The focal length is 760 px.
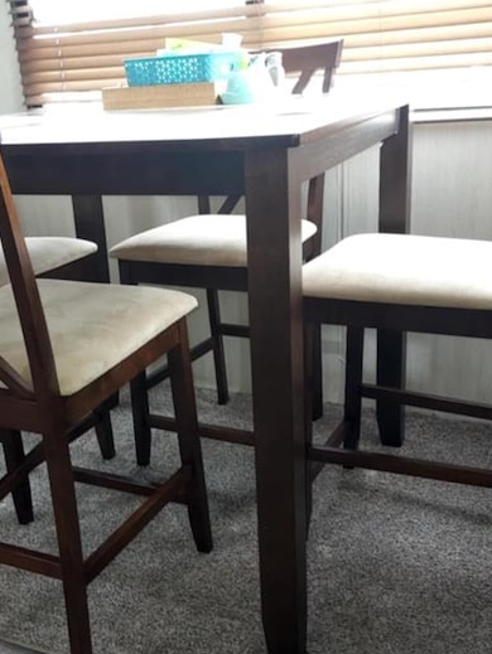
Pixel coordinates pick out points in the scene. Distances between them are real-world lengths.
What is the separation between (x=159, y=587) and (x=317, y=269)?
706 mm

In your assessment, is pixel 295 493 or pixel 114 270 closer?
pixel 295 493

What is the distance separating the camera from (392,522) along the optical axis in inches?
67.4

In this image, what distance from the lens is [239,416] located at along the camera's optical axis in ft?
7.39

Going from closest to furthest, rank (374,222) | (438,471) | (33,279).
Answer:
(33,279)
(438,471)
(374,222)

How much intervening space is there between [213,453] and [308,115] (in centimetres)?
108

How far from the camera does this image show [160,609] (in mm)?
1435

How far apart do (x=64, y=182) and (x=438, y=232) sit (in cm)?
119

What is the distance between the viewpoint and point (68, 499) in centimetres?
114

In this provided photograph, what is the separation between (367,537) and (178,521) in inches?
16.7

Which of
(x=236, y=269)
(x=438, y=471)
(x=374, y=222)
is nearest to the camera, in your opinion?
(x=438, y=471)

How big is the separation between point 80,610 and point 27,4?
195 cm

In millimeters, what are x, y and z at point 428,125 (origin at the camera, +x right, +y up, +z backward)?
(461, 512, -2021)

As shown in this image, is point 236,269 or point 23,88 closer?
point 236,269

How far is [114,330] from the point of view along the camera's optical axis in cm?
123

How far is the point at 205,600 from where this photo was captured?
1.46m

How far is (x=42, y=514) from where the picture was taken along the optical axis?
1.76 meters

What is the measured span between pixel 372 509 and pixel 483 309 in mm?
642

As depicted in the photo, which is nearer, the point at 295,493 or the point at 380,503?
the point at 295,493

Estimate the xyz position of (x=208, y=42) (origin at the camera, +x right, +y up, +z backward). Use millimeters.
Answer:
(-109, 805, -2203)

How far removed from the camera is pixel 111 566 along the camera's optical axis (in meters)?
1.57

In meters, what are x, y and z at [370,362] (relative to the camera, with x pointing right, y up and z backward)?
(0.37, -0.11, -2.30)

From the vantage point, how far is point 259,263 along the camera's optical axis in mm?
1071
